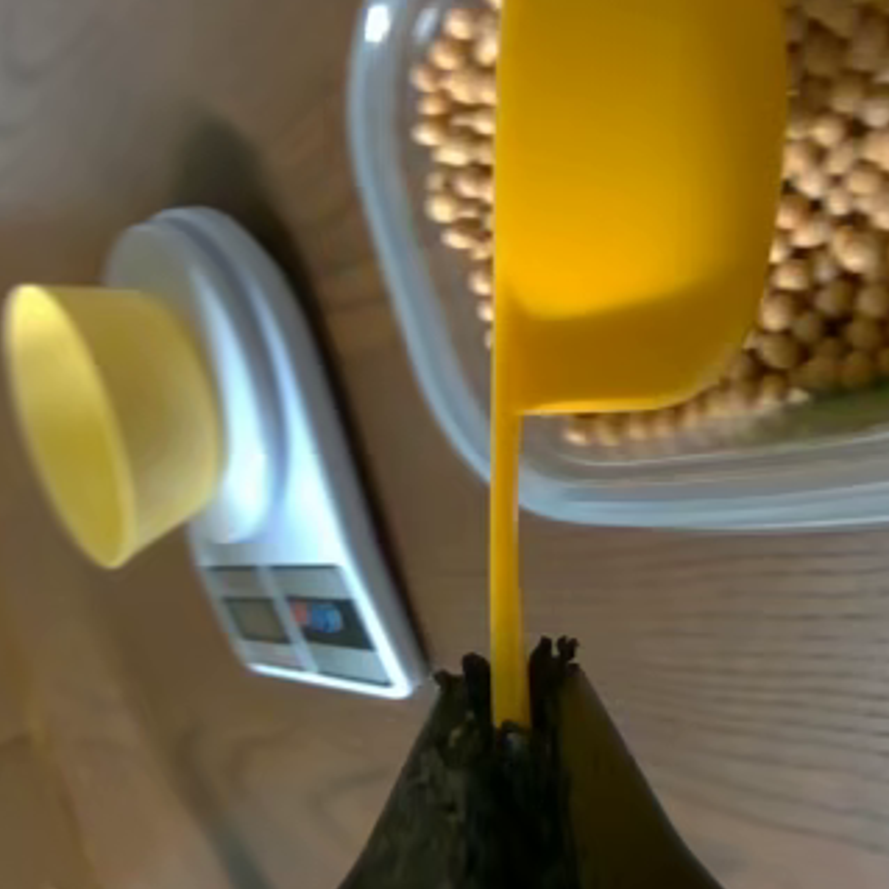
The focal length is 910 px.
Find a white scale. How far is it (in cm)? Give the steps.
Location: (294, 575)
Edges: (171, 213), (335, 687)
Span in pixels = √((335 − 171)² + (687 − 213)²) = 502 px
Actual span ≈ 21.4 cm
Depth = focal length × actual span / span in pixels = 910 × 21.4 / 502 = 38.8 cm
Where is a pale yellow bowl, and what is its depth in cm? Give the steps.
Location: (110, 377)
Edges: (78, 288), (161, 537)
Span in pixels = √((161 − 78)² + (537 − 288)²) = 262 px
Actual span ≈ 10.0 cm
Depth = focal length × actual span / span in pixels = 910 × 10.0 / 262 = 34.7 cm
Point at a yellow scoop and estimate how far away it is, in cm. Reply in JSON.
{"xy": [653, 179], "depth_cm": 9.0}
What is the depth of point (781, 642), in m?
0.234
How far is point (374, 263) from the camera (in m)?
0.321
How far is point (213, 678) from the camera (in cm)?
56.0
